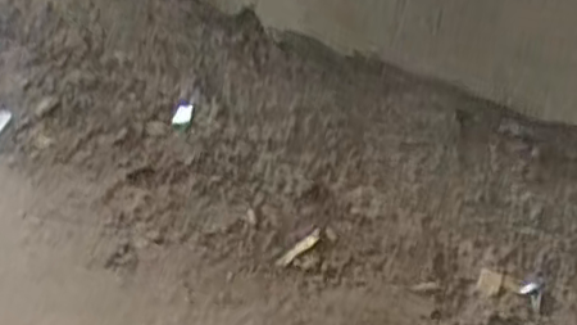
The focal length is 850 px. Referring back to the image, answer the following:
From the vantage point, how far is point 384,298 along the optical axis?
1.013m

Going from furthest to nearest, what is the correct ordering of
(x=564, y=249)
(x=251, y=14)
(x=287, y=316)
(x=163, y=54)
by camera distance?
(x=163, y=54), (x=251, y=14), (x=287, y=316), (x=564, y=249)

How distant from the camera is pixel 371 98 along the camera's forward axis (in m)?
1.044

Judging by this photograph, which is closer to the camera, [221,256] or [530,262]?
[530,262]

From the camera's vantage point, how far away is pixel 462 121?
923mm

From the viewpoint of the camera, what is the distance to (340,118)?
110.2 cm

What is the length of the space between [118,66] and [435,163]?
0.612 metres

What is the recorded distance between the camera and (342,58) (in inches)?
40.70

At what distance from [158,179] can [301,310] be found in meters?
0.330

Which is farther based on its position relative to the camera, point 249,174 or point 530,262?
point 249,174

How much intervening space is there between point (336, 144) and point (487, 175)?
0.799ft

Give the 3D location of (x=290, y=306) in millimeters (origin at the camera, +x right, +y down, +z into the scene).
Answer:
(2, 173, 1026)

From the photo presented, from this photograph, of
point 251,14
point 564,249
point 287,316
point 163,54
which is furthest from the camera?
point 163,54

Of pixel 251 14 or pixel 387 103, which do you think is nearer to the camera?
pixel 387 103

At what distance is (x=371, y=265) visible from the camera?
1.048m

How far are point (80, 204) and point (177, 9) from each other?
1.055ft

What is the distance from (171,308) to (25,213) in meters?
0.297

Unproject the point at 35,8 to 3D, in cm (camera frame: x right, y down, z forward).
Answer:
(-45.3, -27.5, 153.7)

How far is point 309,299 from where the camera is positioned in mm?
1031

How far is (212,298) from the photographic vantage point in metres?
1.058

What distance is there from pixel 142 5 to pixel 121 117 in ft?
0.608

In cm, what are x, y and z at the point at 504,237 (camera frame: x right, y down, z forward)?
(24.8, 8.5, 97.7)

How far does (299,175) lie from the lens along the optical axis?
1.177m
